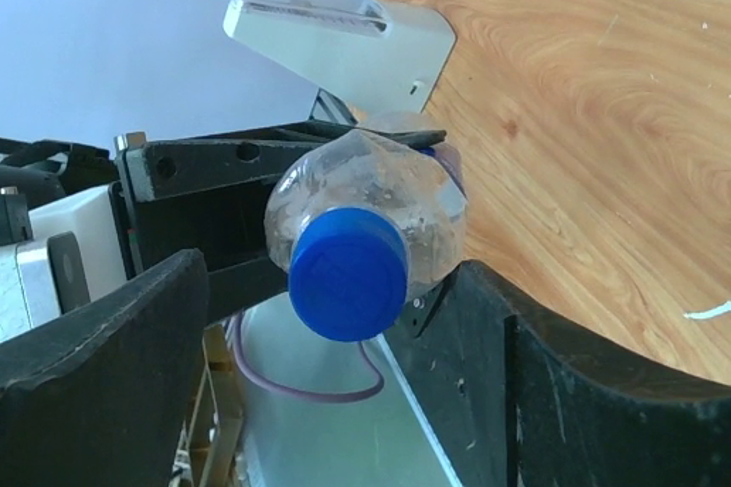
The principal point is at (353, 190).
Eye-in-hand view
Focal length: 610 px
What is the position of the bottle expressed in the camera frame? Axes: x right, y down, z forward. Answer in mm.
[3, 9, 146]
